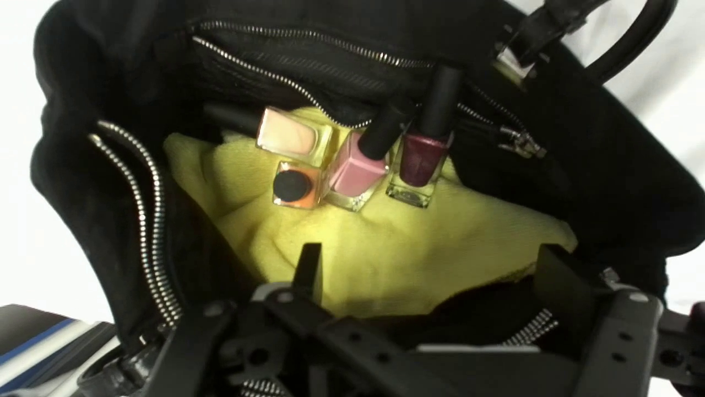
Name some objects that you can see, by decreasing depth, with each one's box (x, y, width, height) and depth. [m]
yellow cloth: [164, 134, 413, 182]; 0.253 m
nail polish bottle: [204, 103, 129, 64]; 0.246 m
nail polish bottle: [324, 96, 92, 116]; 0.232 m
nail polish bottle: [386, 63, 78, 145]; 0.224 m
nail polish bottle: [273, 162, 49, 47]; 0.223 m
black bag: [31, 0, 674, 355]; 0.191 m

